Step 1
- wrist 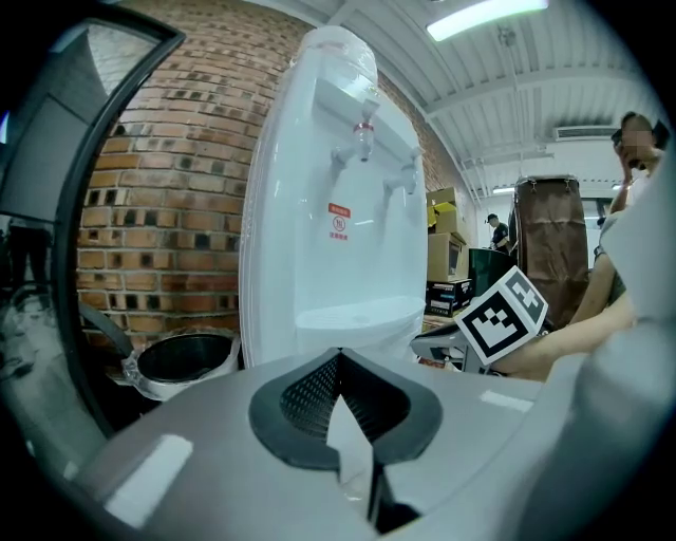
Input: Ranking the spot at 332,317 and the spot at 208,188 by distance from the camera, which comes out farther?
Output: The spot at 208,188.
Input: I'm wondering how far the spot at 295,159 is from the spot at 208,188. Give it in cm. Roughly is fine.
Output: Roughly 46 cm.
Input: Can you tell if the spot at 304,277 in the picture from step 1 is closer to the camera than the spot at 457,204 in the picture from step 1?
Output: Yes.
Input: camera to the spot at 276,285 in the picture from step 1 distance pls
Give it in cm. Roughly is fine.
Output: Roughly 12 cm.
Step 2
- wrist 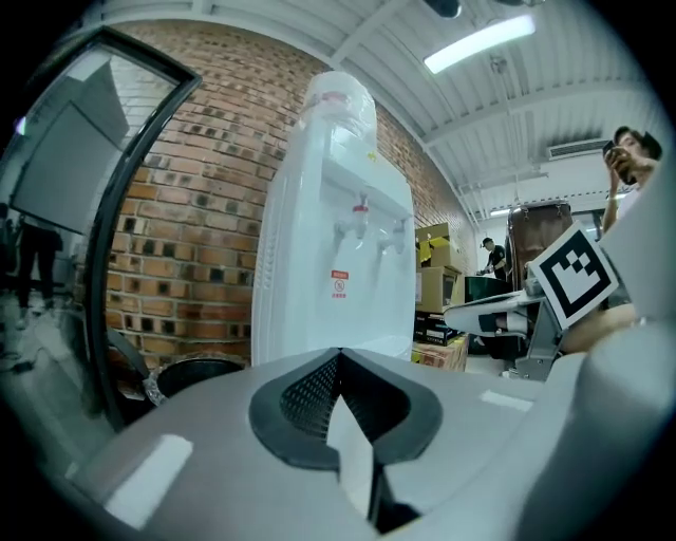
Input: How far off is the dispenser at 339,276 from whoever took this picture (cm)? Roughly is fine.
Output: Roughly 25 cm.
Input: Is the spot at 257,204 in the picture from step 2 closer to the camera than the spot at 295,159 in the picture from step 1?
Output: No.
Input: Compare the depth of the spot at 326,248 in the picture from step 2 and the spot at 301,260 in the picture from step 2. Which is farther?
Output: The spot at 326,248 in the picture from step 2.
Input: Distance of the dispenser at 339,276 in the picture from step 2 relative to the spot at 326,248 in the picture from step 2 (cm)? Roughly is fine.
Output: Roughly 5 cm.
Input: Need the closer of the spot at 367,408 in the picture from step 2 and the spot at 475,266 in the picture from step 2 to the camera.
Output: The spot at 367,408 in the picture from step 2.
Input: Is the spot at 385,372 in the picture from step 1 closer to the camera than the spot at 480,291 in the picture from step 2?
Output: Yes.
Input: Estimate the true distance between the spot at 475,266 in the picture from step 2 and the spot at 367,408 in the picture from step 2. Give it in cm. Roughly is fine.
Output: Roughly 516 cm.
